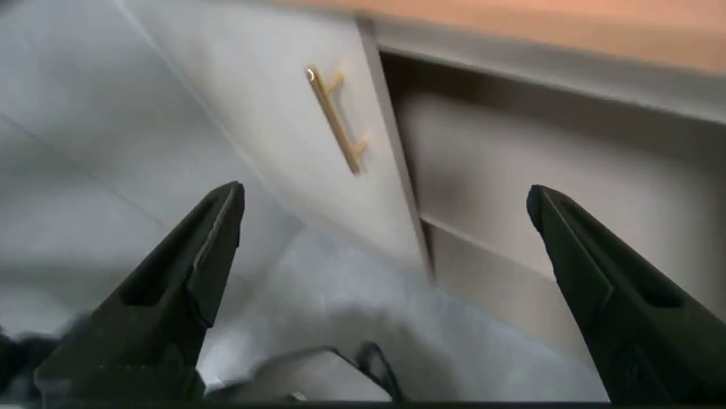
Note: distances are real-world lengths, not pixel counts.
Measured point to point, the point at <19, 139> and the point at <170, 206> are 0.238m apart.
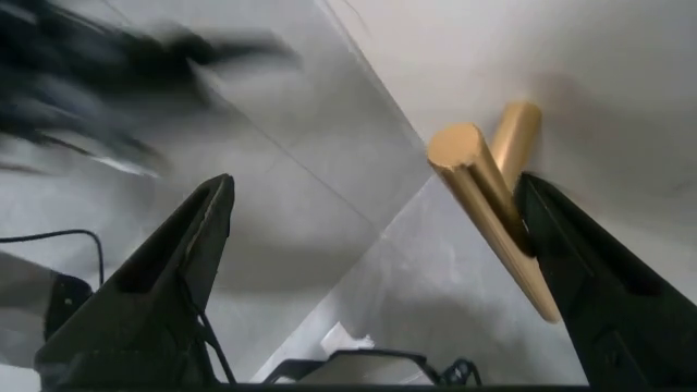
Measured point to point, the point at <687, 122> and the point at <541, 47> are 0.094m apart.
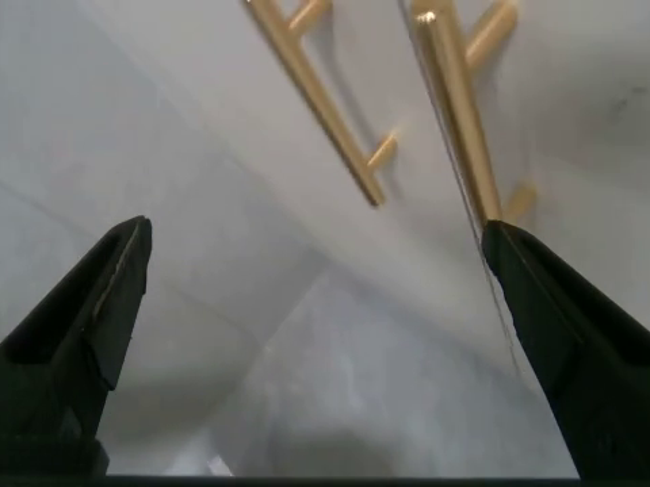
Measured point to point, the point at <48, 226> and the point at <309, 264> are 0.443m apart.
